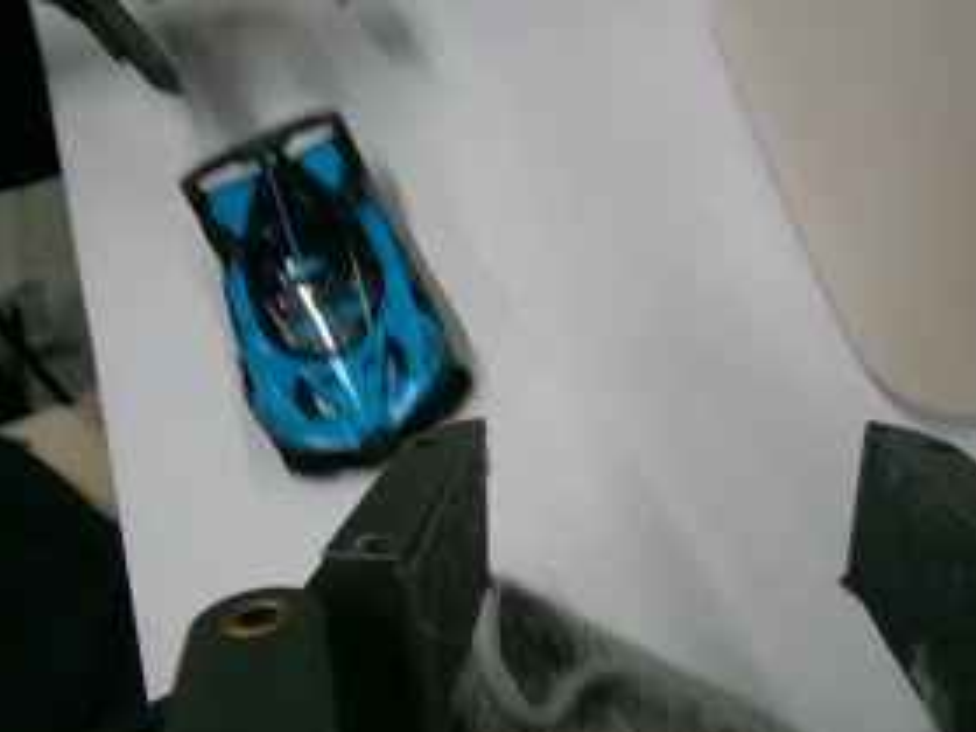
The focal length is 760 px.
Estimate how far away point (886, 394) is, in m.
0.232
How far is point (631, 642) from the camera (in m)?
0.204
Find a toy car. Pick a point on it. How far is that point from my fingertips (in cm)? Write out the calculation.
Where the fingertips would meet: pixel (657, 464), depth ~ 11.2 cm
Toy car: pixel (355, 369), depth ~ 24.5 cm
Ahead = object depth - fingertip depth = 24.5 - 11.2 = 13.3 cm
Right of the fingertips ~ -8.7 cm
Down from the fingertips ~ -2.3 cm
Distance = sqrt(ahead**2 + right**2 + down**2) = sqrt(13.3**2 + (-8.7)**2 + (-2.3)**2) = 16.1 cm
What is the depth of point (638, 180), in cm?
30.0
